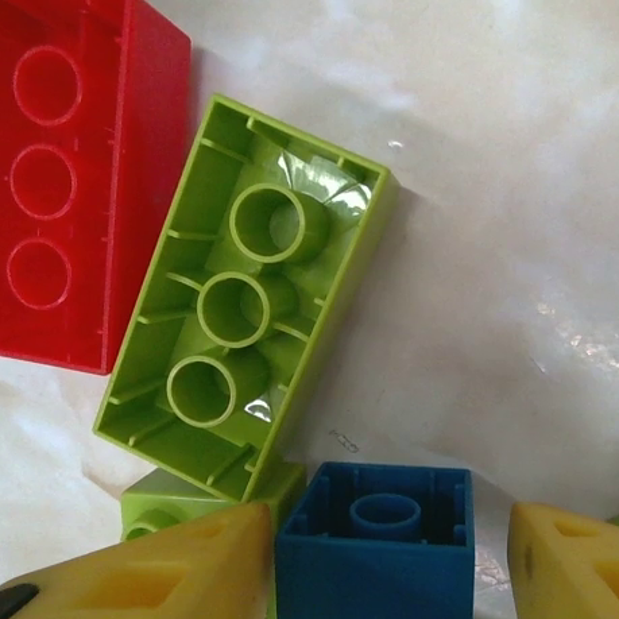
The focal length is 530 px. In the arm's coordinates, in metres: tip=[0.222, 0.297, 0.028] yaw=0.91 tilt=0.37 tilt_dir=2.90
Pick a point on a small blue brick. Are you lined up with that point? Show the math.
Small blue brick: at (375, 560)
Spot straight below the gripper: (392, 529)
Offset right in the picture: about 0.000 m
Offset up in the picture: about 0.000 m
Picture right, in the arm's axes = (cos(yaw), sin(yaw)) = (cos(0.91), sin(0.91)) = (0.614, 0.790)
Picture up, in the arm's axes = (-sin(yaw), cos(yaw)) = (-0.790, 0.614)
Move = offset right * picture right + offset up * picture up = 0.000 * (0.614, 0.790) + 0.000 * (-0.790, 0.614) = (0.000, 0.000) m
New position = tip + move = (0.222, 0.297) + (0.000, 0.000) = (0.222, 0.297) m
Distance to move = sqrt(0.000^2 + 0.000^2) = 0.000 m
Lined up (within 0.02 m)? 0.000 < 0.02, so yes
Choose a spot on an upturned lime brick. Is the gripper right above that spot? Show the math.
Upturned lime brick: at (243, 297)
Spot straight below the gripper: (392, 529)
Offset right in the picture: about -0.031 m
Offset up in the picture: about 0.039 m
Picture right, in the arm's axes = (cos(yaw), sin(yaw)) = (cos(0.91), sin(0.91)) = (0.614, 0.790)
Picture up, in the arm's axes = (-sin(yaw), cos(yaw)) = (-0.790, 0.614)
Move = offset right * picture right + offset up * picture up = -0.031 * (0.614, 0.790) + 0.039 * (-0.790, 0.614) = (-0.050, -0.001) m
New position = tip + move = (0.222, 0.297) + (-0.050, -0.001) = (0.172, 0.296) m
Distance to move = sqrt((-0.050)^2 + (-0.001)^2) = 0.050 m
Lined up (within 0.02 m)? 0.050 >= 0.02, so no
